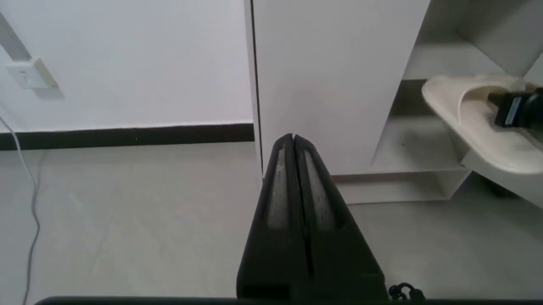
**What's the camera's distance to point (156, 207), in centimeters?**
~67.5 centimeters.

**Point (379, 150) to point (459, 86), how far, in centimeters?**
~26.7 centimeters.

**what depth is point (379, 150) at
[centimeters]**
~61.6 centimeters.

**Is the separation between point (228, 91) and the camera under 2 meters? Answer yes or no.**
Yes.

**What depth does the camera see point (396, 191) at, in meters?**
~0.694 meters.

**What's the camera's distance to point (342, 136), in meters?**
~0.497 meters.

